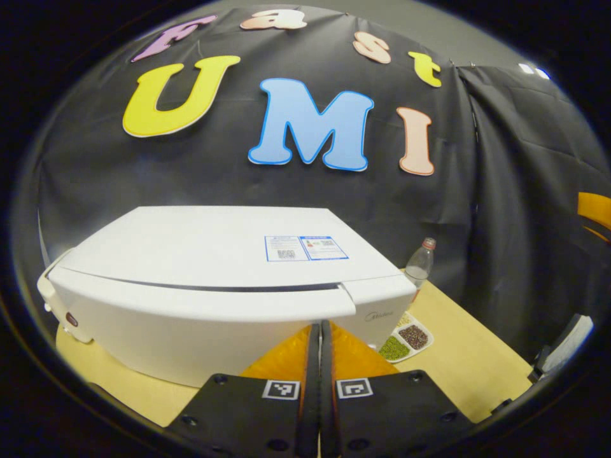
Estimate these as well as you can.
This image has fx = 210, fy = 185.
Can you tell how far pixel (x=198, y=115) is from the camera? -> 15.8 inches
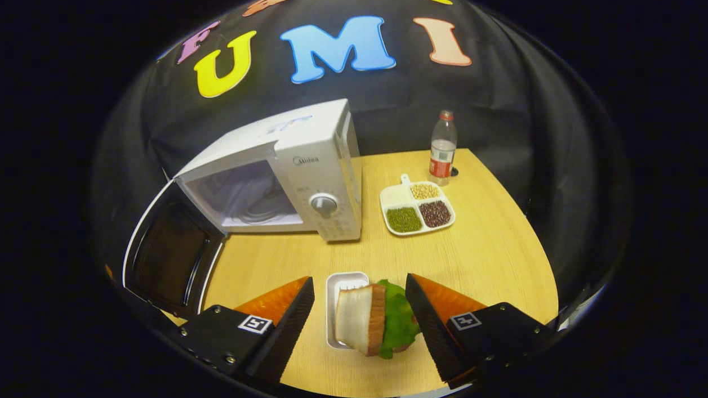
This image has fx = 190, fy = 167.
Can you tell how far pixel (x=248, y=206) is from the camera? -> 17.3 inches
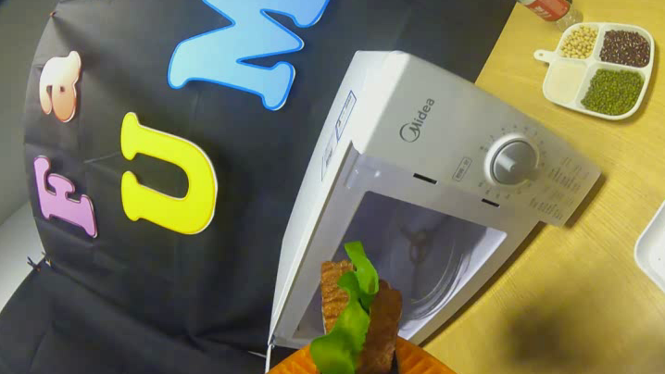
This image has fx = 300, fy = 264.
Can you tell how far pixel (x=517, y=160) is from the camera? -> 7.3 inches
